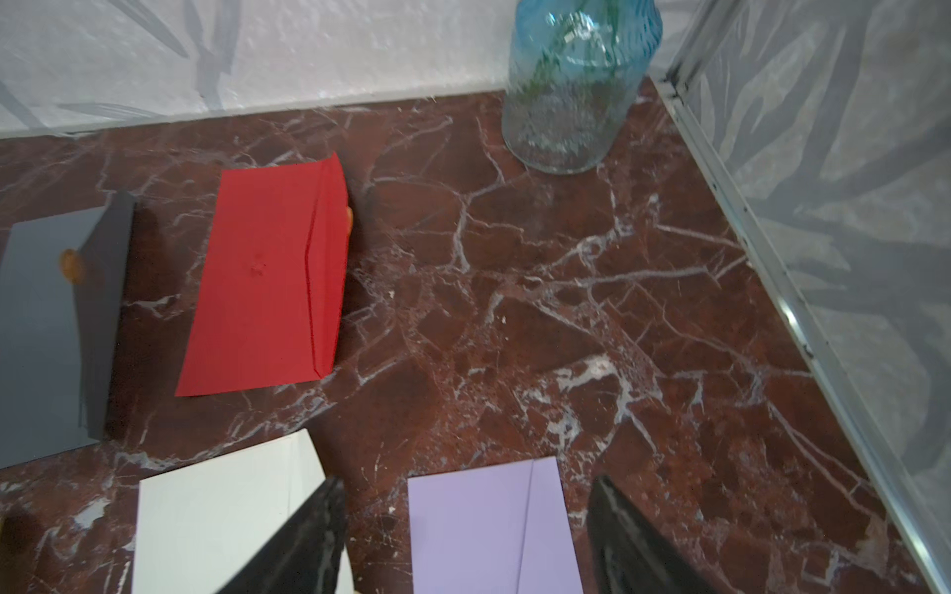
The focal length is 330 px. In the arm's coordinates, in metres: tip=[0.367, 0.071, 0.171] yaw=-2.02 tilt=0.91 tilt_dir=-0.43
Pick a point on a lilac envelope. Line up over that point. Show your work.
Lilac envelope: pixel (490, 533)
Going straight down, the gripper lands at: (470, 478)
Error right in the image ≈ 0.014 m
Error up in the image ≈ -0.032 m
Image right, in the arm's axes = (cos(yaw), sin(yaw)) = (cos(-2.02), sin(-2.02)) = (-0.434, -0.901)
Image up, in the arm's axes = (-sin(yaw), cos(yaw)) = (0.901, -0.434)
Move = error right × image right + error up × image up = 0.014 × (-0.434, -0.901) + (-0.032) × (0.901, -0.434) = (-0.035, 0.001) m
Target = tip + move = (0.367, 0.071) + (-0.035, 0.001) = (0.332, 0.072) m
Distance to move = √((-0.035)² + 0.001²) = 0.035 m
Lined up before the move (within 0.02 m)? 0.035 ≥ 0.02, so no
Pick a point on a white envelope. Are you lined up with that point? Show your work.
White envelope: pixel (213, 508)
Going straight down, the gripper lands at: (470, 478)
Error right in the image ≈ -0.182 m
Error up in the image ≈ -0.020 m
Image right, in the arm's axes = (cos(yaw), sin(yaw)) = (cos(-2.02), sin(-2.02)) = (-0.434, -0.901)
Image up, in the arm's axes = (-sin(yaw), cos(yaw)) = (0.901, -0.434)
Move = error right × image right + error up × image up = -0.182 × (-0.434, -0.901) + (-0.020) × (0.901, -0.434) = (0.061, 0.173) m
Target = tip + move = (0.367, 0.071) + (0.061, 0.173) = (0.428, 0.244) m
Distance to move = √(0.061² + 0.173²) = 0.183 m
Lined up (within 0.02 m)? 0.183 ≥ 0.02, so no
